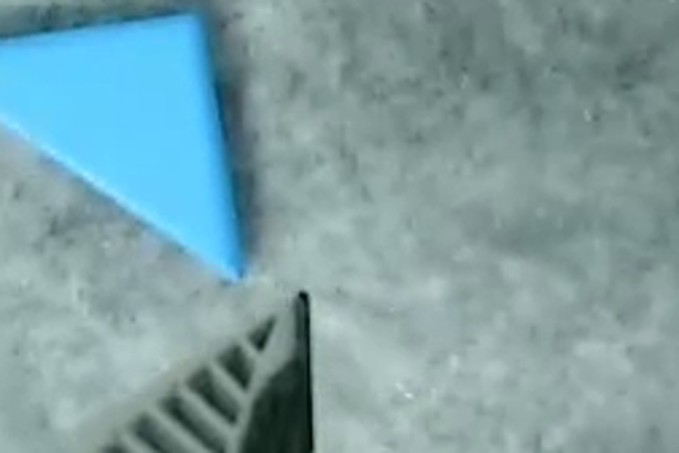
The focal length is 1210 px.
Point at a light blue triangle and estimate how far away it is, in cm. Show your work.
Location: (111, 119)
Endpoints: (73, 172), (175, 17)
Span in the image = √((175 − 73)² + (172 − 17)²) = 186 px
True span ≈ 2.2 cm
Depth = focal length × true span ÷ span in the image = 1210 × 2.2 ÷ 186 = 14.3 cm
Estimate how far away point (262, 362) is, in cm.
11.0
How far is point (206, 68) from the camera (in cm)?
14.4
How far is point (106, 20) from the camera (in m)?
0.148
